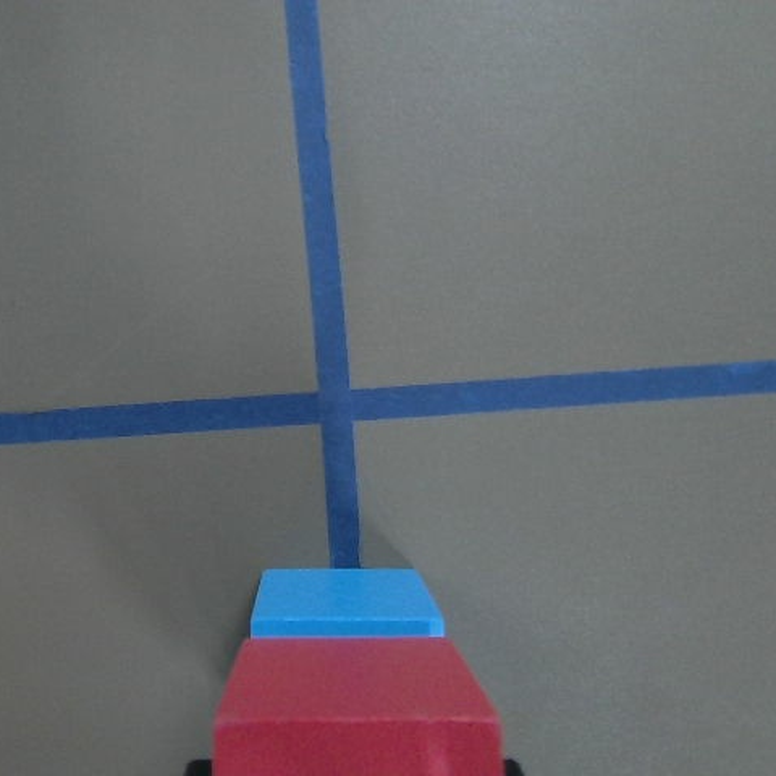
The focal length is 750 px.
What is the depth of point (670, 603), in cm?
23.3
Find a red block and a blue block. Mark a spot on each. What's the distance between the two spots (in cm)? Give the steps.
Red block: at (311, 707), depth ≈ 14.0 cm
Blue block: at (301, 602), depth ≈ 20.0 cm
Gap across the image ≈ 0.3 cm
Depth gap = 20.0 - 14.0 = 6.0 cm
Total distance = √(gap across the image² + depth gap²) = √(0.3² + 6.0²) = 6.0 cm
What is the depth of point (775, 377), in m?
0.232
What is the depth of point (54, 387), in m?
0.235
